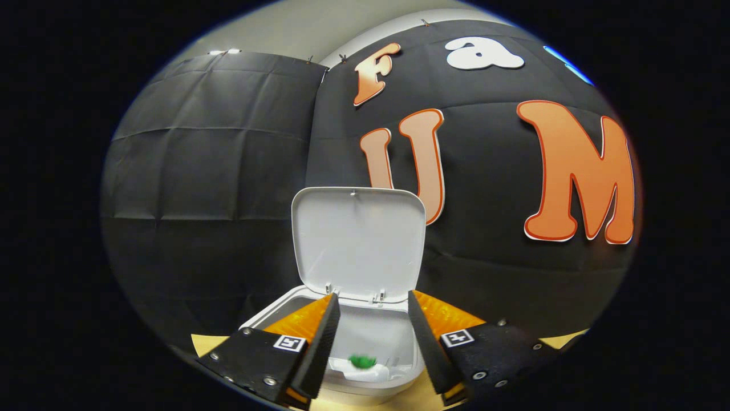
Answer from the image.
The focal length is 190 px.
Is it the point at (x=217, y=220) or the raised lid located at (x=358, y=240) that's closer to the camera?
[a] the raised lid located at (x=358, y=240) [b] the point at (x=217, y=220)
[a] the raised lid located at (x=358, y=240)
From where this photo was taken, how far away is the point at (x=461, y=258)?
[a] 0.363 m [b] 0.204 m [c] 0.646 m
[a] 0.363 m
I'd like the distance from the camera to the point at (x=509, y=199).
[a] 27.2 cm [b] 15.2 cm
[a] 27.2 cm
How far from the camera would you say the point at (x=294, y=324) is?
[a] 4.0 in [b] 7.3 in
[a] 4.0 in
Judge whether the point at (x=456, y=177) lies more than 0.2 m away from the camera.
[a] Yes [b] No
[a] Yes
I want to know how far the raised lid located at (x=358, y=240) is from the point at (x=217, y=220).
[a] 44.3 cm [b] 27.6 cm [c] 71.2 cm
[c] 71.2 cm
